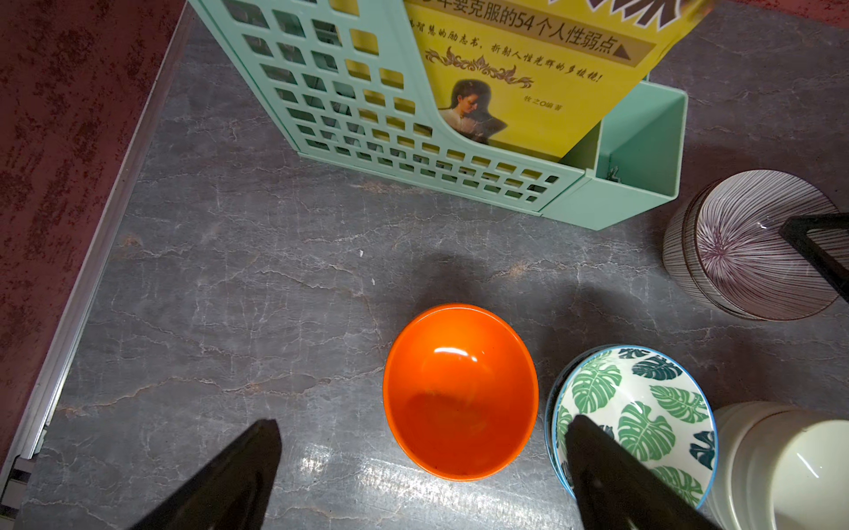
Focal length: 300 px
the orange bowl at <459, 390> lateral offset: 0.032 meters to the right
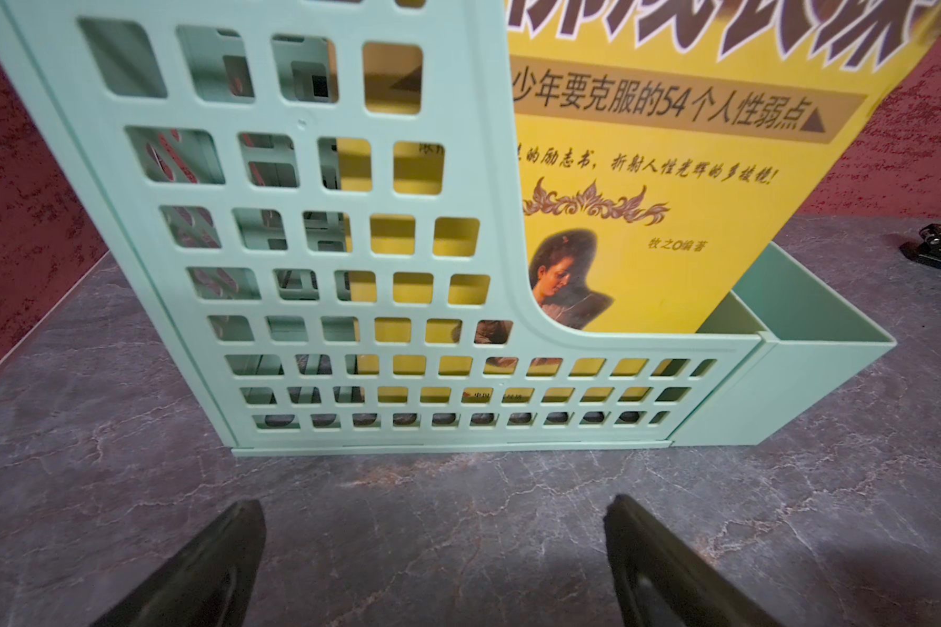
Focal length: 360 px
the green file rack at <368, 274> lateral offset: 0.023 meters to the left
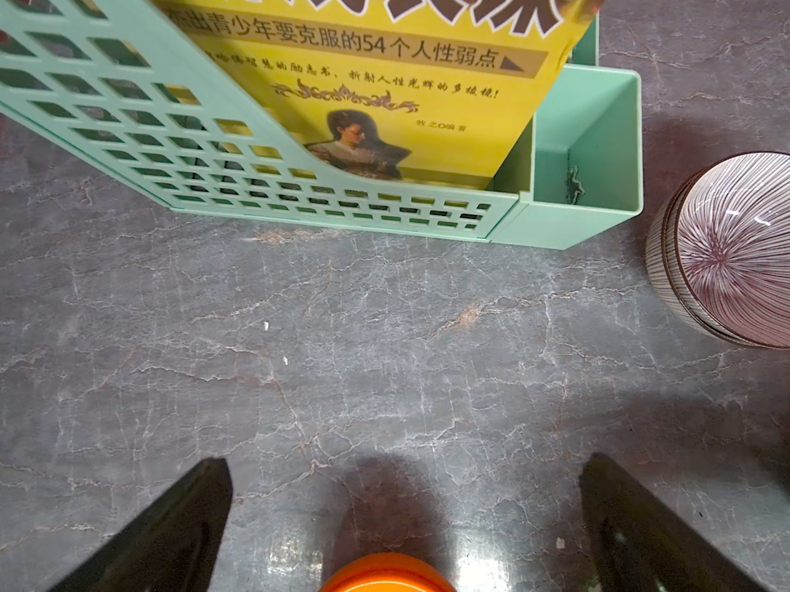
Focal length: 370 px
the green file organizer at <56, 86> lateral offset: 0.139 meters to the left
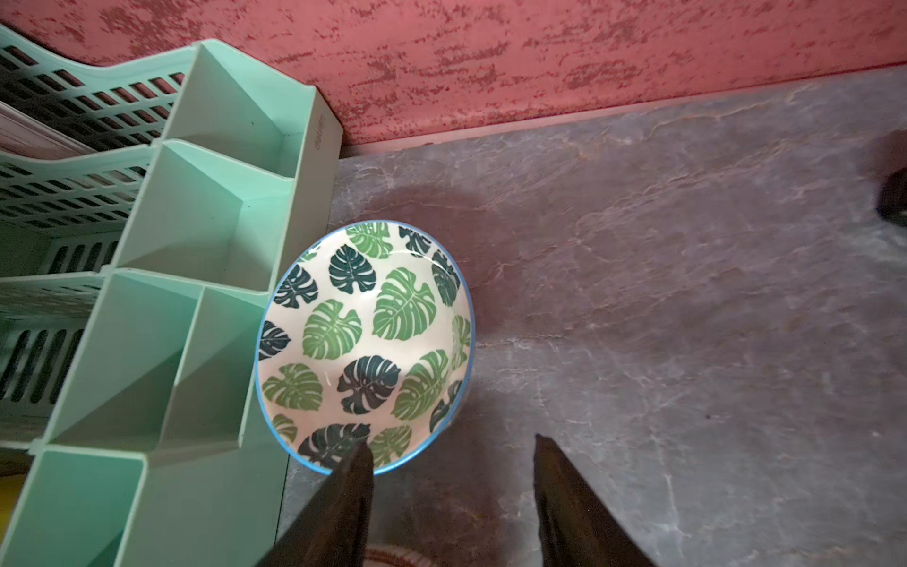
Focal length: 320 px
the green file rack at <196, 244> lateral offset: 0.171 meters to the left
